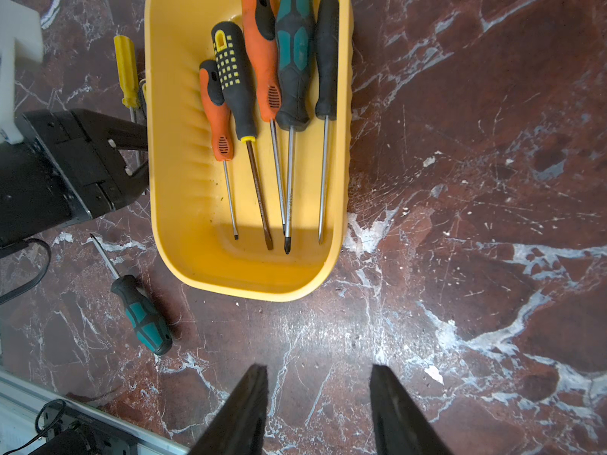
(1) Is the target, the orange screwdriver at x=210, y=90, left or right of where the fingers are?
Solution: Left
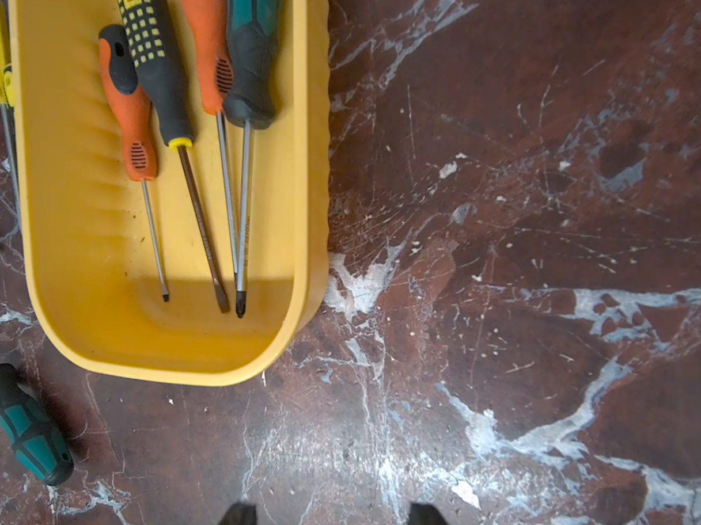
(2) Is the target, the orange screwdriver at x=129, y=102, left or right of where the fingers are?
Solution: Left
